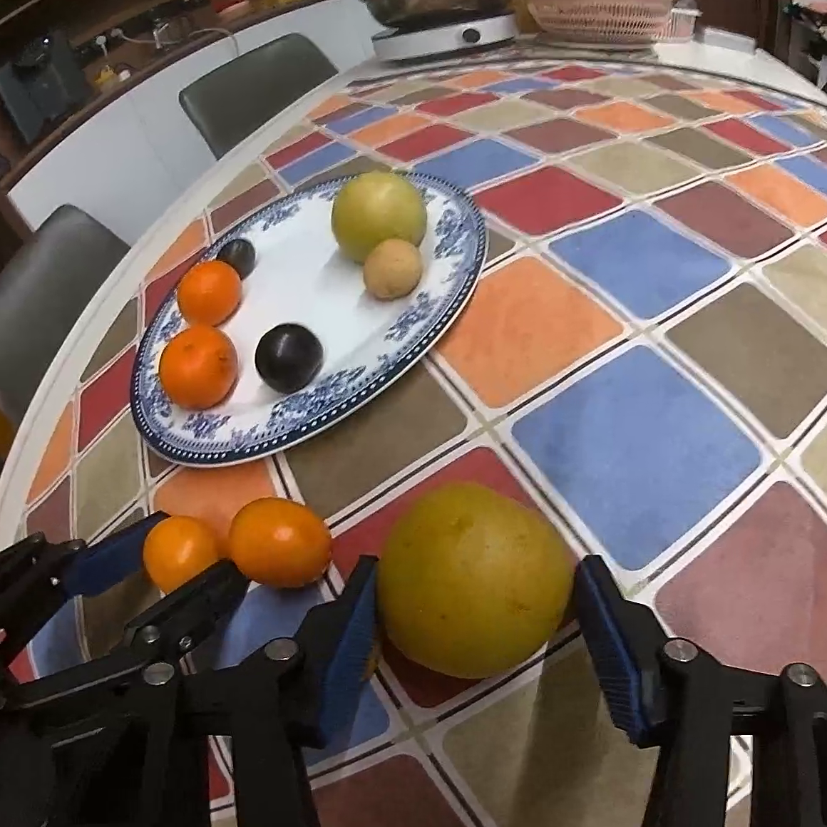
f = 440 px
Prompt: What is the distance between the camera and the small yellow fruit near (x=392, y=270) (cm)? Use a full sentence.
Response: The distance from the camera to the small yellow fruit near (x=392, y=270) is 18.1 cm.

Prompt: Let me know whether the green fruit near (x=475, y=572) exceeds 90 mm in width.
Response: no

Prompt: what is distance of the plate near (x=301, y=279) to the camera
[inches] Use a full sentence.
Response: From where the picture was taken, the plate near (x=301, y=279) is about 8.7 in away.

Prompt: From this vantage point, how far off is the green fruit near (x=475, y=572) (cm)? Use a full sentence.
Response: Seen from the camera, the green fruit near (x=475, y=572) lies at a depth of 8.9 cm.

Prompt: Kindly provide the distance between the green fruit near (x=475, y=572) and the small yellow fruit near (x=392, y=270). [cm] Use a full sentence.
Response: The distance of the green fruit near (x=475, y=572) from the small yellow fruit near (x=392, y=270) is about 14.5 cm.

